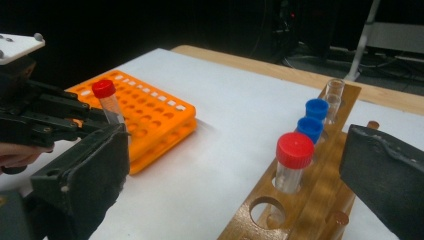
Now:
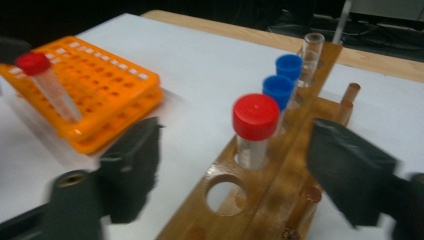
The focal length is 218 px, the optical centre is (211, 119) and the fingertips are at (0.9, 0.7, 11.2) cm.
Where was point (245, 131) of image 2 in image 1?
[287, 161]
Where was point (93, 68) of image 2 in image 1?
[136, 99]
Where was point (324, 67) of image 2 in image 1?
[345, 106]
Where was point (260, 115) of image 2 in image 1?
[299, 150]
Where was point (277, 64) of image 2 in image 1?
[306, 106]
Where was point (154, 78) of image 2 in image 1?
[191, 109]
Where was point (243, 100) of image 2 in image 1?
[285, 137]
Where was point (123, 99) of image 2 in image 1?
[165, 127]
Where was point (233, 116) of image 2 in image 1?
[277, 149]
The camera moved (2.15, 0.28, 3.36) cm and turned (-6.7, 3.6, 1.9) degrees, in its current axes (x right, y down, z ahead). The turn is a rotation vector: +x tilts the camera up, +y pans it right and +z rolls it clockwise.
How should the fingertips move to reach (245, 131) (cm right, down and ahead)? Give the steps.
Same point in image 1: (287, 161)
Lens distortion: small
Corrected for the turn = (287, 161) rotated by (6.7, -3.6, -1.9) degrees = (272, 132)
Shift in x = 272 - 245 = 27 px
Pixels from centre = 272 - 211 = 61 px
Depth = (focal length · move right - pixels from centre · move ahead) / shift = (218 · 2.15 - 61 · 3.36) / 27 = (468.7 - 204.96) / 27 = 263.74 / 27 = 9.8 cm
Right of the camera = (x - centre x) · depth / focal length = (245 - 211) · 9.8 / 218 = 1.5 cm
Down from the camera = (y - centre y) · depth / focal length = (131 - 119) · 9.8 / 218 = 0.5 cm
Offset = (right, down, depth) - fingertips = (1.5, 0.5, 9.8) - (0.9, 0.7, 11.2) = (0.6, -0.2, -1.4) cm
Between the fingers? yes
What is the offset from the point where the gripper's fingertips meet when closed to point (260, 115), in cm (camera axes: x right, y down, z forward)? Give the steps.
Same point in image 1: (299, 150)
Lens distortion: small
Corrected for the turn = (299, 150) rotated by (6.7, -3.6, -1.9) degrees = (283, 121)
Shift in x = 283 - 260 = 23 px
Pixels from centre = 283 - 211 = 72 px
Depth = (focal length · move right - pixels from centre · move ahead) / shift = (218 · 2.15 - 72 · 3.36) / 23 = (468.7 - 241.92) / 23 = 226.78 / 23 = 9.9 cm
Right of the camera = (x - centre x) · depth / focal length = (260 - 211) · 9.9 / 218 = 2.2 cm
Down from the camera = (y - centre y) · depth / focal length = (115 - 119) · 9.9 / 218 = -0.2 cm
Offset = (right, down, depth) - fingertips = (2.2, -0.2, 9.9) - (0.9, 0.7, 11.2) = (1.3, -0.9, -1.3) cm
Between the fingers? maybe
